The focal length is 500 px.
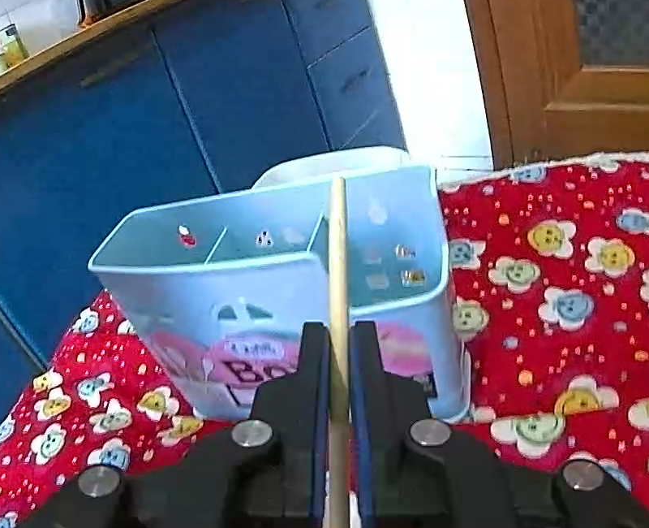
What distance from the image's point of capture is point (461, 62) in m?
1.313

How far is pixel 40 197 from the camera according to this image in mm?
630

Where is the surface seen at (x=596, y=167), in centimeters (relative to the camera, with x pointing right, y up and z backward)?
(24.2, 8.1, -38.9)

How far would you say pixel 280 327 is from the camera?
0.240 meters

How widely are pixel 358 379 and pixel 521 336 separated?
24.3 centimetres

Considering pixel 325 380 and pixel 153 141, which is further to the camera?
pixel 153 141

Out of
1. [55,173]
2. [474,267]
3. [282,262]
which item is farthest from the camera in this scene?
[55,173]

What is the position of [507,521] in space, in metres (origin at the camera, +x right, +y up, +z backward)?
(0.026, -0.038, -0.062)

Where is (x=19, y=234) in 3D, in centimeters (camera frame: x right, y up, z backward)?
(-43.3, 3.1, -61.0)

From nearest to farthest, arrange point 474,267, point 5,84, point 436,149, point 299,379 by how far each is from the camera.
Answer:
1. point 299,379
2. point 474,267
3. point 5,84
4. point 436,149

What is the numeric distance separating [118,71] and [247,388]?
629mm

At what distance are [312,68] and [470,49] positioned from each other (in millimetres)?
488

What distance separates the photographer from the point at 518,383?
0.282 metres

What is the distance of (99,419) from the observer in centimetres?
35.3

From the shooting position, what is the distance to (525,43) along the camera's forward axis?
1.173m

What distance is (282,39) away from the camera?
102.3 cm

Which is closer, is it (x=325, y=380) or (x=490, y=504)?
(x=490, y=504)

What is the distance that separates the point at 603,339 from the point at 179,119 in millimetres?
763

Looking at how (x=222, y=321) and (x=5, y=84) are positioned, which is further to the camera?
(x=5, y=84)

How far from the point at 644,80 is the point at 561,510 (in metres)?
1.379

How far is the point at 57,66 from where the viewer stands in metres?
0.608

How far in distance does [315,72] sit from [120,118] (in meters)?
0.571

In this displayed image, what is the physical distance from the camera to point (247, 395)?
287 mm
